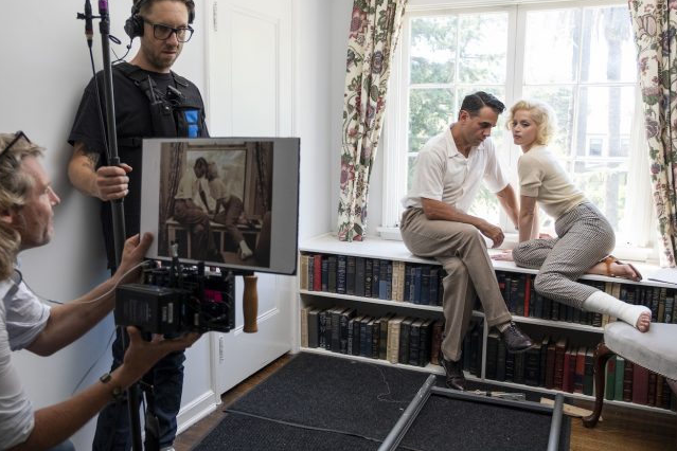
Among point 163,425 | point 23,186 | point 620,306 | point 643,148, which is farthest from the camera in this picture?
point 643,148

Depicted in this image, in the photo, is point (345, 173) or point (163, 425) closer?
point (163, 425)

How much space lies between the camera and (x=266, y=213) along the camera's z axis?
4.23 feet

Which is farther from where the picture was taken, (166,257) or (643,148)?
(643,148)

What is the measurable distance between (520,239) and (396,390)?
1.01m

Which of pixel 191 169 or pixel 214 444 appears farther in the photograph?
pixel 214 444

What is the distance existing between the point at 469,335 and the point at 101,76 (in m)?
2.22

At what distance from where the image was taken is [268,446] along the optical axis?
8.25 ft

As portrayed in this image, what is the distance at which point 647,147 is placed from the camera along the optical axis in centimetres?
332

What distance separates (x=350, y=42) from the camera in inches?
149

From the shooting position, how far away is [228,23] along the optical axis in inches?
113

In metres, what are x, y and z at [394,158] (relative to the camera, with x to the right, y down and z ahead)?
(0.34, -0.41, 3.97)

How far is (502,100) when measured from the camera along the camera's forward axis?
3690 millimetres

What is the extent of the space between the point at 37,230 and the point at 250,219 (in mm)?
445

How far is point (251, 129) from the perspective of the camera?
3117mm

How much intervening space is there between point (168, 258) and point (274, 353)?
85.5 inches

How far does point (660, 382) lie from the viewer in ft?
9.72

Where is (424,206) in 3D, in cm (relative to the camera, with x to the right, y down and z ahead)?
(43, -9, 327)

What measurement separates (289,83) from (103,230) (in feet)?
5.34

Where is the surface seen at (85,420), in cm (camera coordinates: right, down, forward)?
(-50, 38, 123)

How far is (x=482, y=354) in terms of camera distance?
10.9 feet

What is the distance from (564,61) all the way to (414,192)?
45.5 inches

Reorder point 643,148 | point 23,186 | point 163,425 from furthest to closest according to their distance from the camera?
point 643,148
point 163,425
point 23,186
